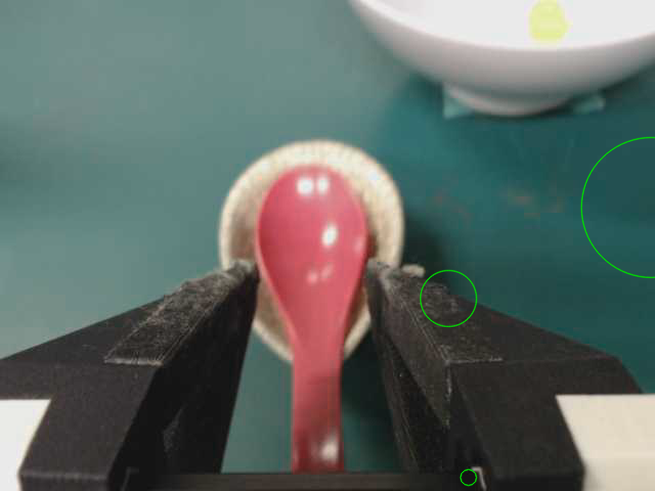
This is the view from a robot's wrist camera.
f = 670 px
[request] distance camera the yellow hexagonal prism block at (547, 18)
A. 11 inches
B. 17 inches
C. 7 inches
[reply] A
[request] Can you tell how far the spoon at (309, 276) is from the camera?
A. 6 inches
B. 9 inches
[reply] B
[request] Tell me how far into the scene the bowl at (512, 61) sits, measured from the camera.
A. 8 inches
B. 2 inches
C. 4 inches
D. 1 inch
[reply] A
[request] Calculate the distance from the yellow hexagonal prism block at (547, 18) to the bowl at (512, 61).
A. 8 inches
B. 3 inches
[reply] B
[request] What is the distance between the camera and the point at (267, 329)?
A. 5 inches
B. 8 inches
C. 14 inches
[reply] B
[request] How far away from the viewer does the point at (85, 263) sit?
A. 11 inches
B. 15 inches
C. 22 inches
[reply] A
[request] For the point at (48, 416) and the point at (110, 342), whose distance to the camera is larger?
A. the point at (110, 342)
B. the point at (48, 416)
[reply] A
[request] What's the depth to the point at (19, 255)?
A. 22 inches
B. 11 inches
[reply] B
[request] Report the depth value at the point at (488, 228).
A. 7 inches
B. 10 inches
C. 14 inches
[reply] B
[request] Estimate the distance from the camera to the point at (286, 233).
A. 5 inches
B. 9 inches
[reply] B
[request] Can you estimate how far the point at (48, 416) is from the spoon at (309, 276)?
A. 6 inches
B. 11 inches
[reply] A
